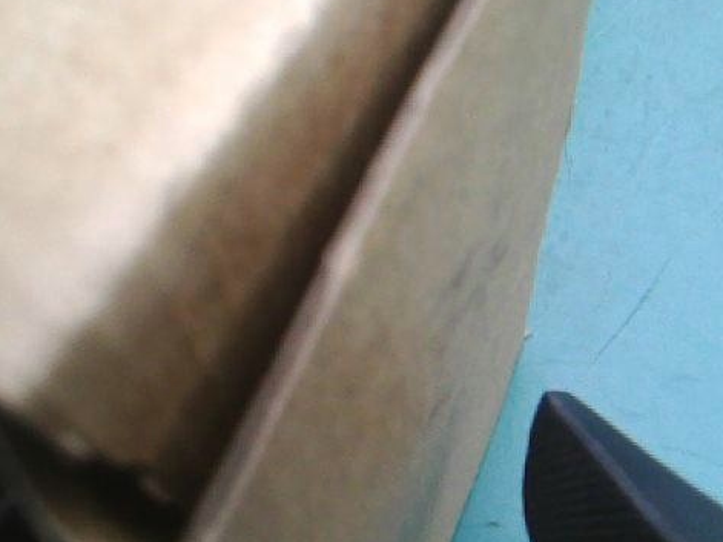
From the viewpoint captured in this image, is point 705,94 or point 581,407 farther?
point 705,94

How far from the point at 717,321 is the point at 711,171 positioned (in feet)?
0.17

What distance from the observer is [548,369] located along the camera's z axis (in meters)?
0.23

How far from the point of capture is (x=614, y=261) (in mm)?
245

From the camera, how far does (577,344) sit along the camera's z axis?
0.23 metres

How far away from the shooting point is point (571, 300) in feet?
0.79

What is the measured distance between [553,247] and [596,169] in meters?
0.03

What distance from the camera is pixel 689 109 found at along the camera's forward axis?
26.4 cm

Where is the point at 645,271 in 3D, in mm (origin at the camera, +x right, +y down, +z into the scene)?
(88, 0, 243)

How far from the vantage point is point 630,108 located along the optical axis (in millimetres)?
267

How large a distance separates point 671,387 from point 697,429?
1.3cm

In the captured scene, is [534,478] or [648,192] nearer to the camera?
[534,478]

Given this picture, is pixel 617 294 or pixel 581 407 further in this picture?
pixel 617 294

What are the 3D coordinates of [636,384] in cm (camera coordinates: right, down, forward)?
(8.0, 3.3, 22.9)

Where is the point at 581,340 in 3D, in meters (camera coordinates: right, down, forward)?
(0.066, 0.021, 0.236)

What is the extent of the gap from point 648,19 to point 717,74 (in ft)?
0.11

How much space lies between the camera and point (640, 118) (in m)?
0.27

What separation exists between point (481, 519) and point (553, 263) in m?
0.08

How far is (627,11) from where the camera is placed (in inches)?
11.14

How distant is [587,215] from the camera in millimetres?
252

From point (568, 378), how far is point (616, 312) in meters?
0.03
